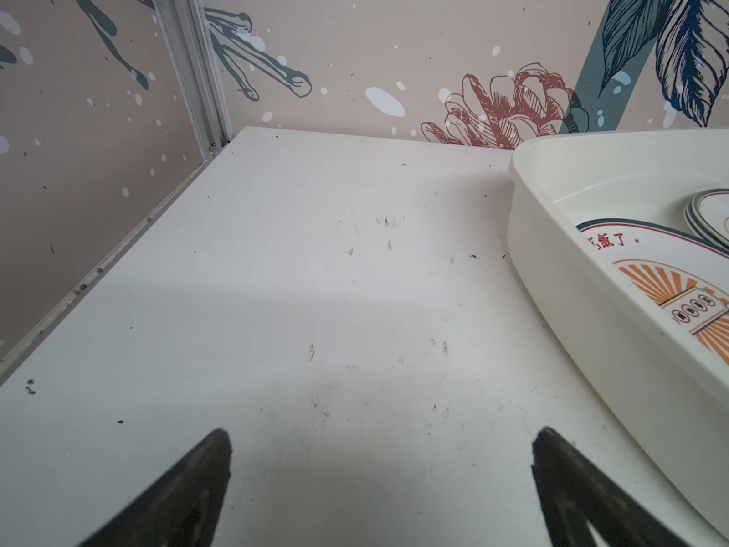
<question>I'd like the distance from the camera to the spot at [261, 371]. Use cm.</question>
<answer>Approximately 21.2 centimeters.</answer>
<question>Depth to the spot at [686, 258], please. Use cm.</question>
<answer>Approximately 26.6 centimeters.</answer>
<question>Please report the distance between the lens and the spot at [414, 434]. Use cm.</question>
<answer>Approximately 18.7 centimeters.</answer>
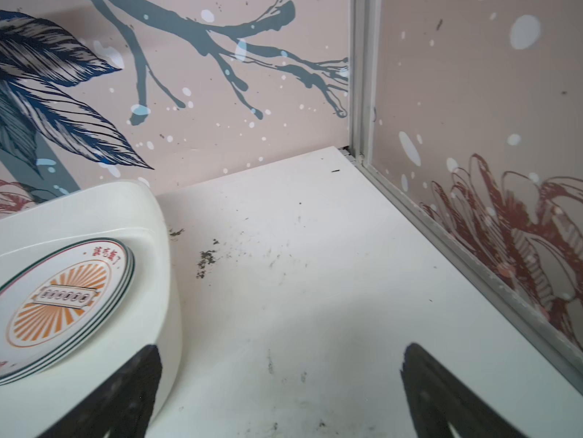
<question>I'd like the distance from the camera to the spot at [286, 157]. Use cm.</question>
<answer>Approximately 53.6 centimeters.</answer>
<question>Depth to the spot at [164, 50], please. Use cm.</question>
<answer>Approximately 38.5 centimeters.</answer>
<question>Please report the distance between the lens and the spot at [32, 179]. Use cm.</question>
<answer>Approximately 43.2 centimeters.</answer>
